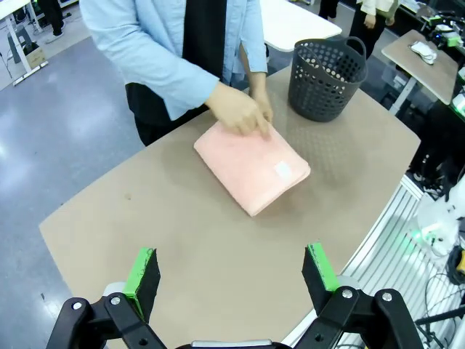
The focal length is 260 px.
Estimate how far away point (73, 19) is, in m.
2.915
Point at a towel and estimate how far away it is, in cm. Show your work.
Position in the image: (251, 166)
Endpoints: (221, 183), (279, 134)
Apparent size = √((279 − 221)² + (183 − 134)²) = 76 px
Physical size ≈ 19.7 cm
Distance from the camera = focal length × physical size / apparent size = 260 × 19.7 / 76 = 67.4 cm
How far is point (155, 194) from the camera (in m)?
0.638
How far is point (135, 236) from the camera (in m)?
0.576
